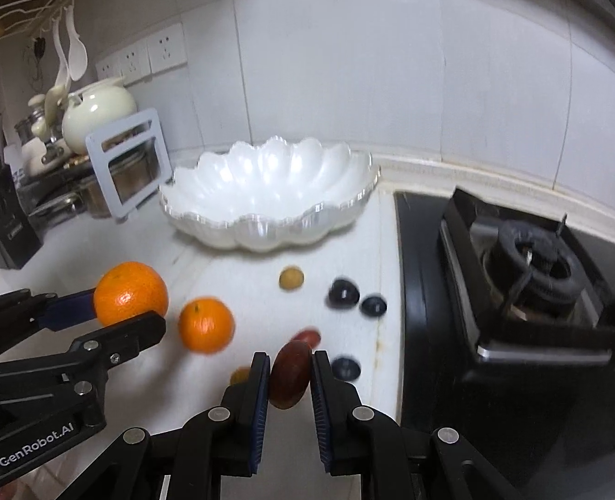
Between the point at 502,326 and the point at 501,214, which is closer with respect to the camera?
the point at 502,326

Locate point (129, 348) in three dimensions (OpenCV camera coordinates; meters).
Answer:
(-0.082, 0.043, 0.106)

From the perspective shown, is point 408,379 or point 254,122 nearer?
point 408,379

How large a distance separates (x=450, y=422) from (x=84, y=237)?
579 mm

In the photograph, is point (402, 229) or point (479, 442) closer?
point (479, 442)

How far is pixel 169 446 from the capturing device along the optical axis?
55mm

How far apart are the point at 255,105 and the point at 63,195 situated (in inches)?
17.40

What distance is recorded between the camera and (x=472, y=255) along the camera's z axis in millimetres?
225

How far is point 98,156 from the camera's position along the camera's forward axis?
1.113ft

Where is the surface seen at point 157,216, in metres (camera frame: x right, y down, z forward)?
(-0.246, -0.061, 0.420)

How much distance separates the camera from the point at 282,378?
10.3 centimetres

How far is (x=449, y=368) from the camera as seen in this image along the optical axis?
183 millimetres

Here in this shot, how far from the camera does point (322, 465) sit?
0.453 feet

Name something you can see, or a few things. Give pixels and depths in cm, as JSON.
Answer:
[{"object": "grapes", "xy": [344, 293], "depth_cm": 23.5}, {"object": "stove", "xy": [530, 261], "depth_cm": 22.7}, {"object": "small round fruit", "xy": [290, 280], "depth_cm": 25.9}, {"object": "oval fruit", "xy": [290, 373], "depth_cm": 10.4}]

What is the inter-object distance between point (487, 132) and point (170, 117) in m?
0.596

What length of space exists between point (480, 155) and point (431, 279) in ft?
1.004

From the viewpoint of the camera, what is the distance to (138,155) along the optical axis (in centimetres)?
45.2

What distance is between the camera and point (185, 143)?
525 mm
